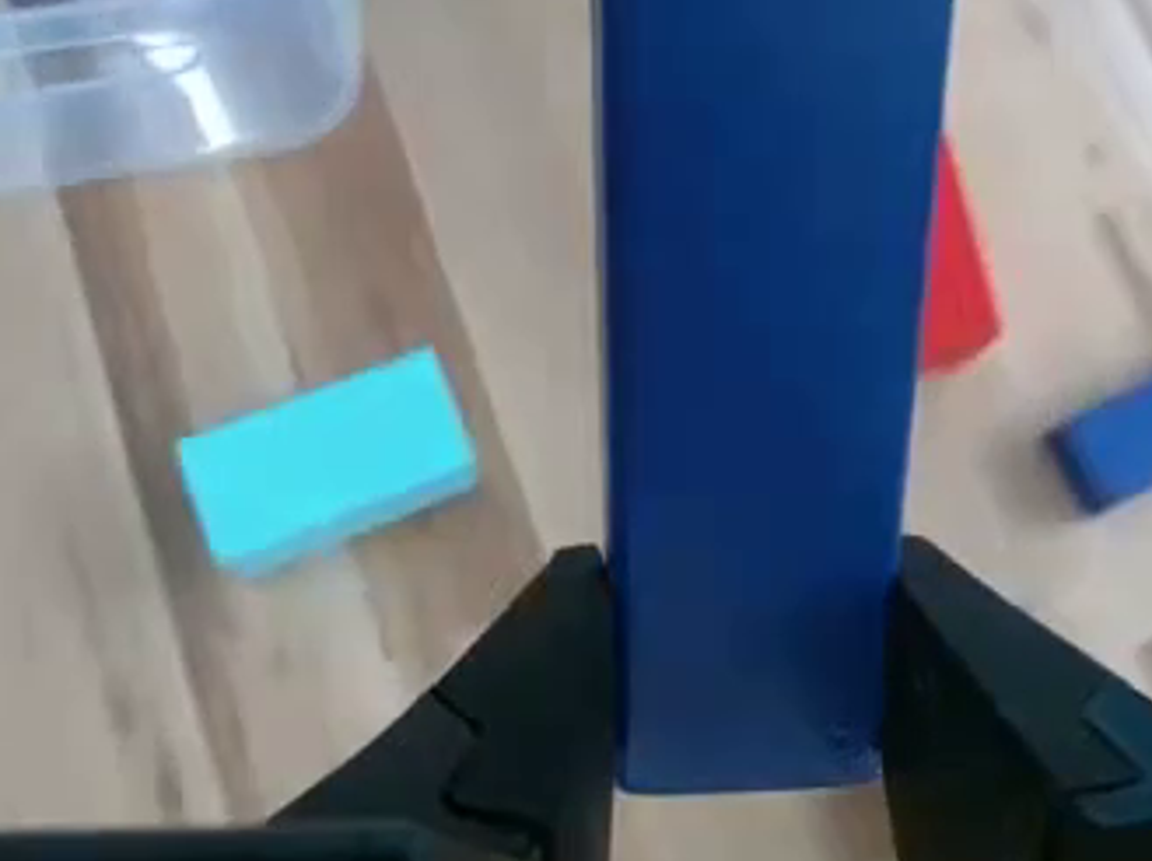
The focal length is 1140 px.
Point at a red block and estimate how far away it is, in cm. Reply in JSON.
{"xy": [961, 274], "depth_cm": 28.2}
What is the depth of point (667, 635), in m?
0.097
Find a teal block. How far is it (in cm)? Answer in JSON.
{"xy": [323, 453], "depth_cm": 25.2}
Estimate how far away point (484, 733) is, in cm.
6.9
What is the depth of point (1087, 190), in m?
0.326
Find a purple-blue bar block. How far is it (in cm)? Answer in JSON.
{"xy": [775, 292], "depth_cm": 8.8}
